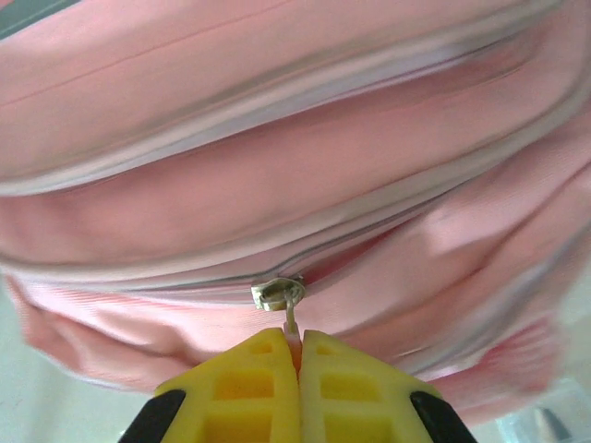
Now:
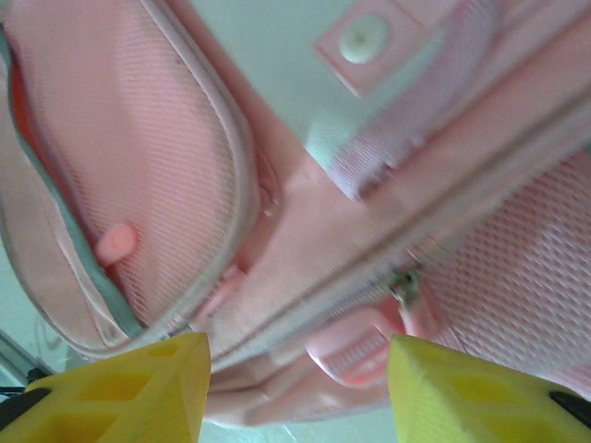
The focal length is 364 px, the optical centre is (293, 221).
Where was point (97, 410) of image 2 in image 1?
on the gripper
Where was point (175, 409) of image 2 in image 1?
on the gripper
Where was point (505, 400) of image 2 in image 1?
on the gripper
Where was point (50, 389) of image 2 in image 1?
on the gripper
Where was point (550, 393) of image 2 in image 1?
on the gripper
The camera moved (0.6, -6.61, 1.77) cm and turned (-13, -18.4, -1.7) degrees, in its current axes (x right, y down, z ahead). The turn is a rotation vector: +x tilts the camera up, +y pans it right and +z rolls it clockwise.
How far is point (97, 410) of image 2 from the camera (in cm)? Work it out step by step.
In image 1: it moves with the camera, so can't triangulate
Estimated depth ≈ 5.9 cm
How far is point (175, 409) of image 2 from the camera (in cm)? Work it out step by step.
In image 1: it moves with the camera, so can't triangulate
Estimated depth ≈ 7.1 cm
